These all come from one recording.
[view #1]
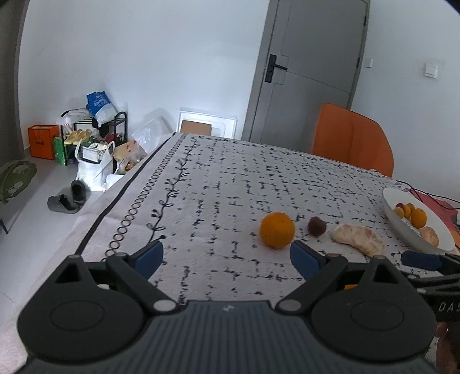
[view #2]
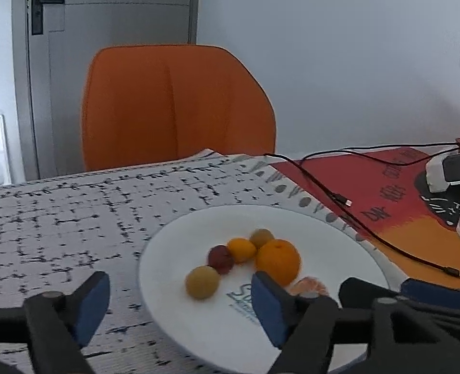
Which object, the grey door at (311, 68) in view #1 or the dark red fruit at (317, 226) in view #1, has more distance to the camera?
grey door
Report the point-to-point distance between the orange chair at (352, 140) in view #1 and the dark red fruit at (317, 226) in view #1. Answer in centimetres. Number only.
75
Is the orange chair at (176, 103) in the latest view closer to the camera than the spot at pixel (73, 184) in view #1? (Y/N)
Y
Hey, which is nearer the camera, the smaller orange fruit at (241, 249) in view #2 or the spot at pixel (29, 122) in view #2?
smaller orange fruit at (241, 249) in view #2
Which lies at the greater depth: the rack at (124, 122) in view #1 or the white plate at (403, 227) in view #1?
rack
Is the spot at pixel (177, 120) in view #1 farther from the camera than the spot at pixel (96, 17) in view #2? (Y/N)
Y
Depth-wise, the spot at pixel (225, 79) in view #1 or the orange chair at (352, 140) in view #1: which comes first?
orange chair at (352, 140) in view #1
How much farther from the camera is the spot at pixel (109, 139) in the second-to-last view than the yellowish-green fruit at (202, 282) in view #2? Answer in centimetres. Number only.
124
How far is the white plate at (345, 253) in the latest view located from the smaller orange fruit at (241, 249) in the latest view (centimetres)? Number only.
10
